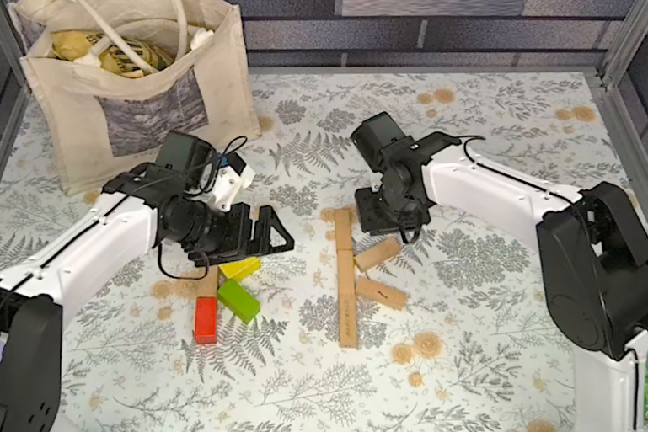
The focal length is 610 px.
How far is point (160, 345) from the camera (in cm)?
89.0
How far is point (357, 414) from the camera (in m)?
0.829
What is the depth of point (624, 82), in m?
1.249
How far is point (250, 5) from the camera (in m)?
1.157
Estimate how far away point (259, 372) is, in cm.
86.6
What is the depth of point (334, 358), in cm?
87.9
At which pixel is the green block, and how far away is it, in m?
(235, 296), 0.920 m
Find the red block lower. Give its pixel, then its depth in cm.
(206, 327), 88.5 cm
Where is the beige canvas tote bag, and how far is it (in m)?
(125, 58), 0.915 m
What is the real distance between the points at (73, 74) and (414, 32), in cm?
66.6
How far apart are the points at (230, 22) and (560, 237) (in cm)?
56.7
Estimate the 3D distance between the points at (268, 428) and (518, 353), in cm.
37.2
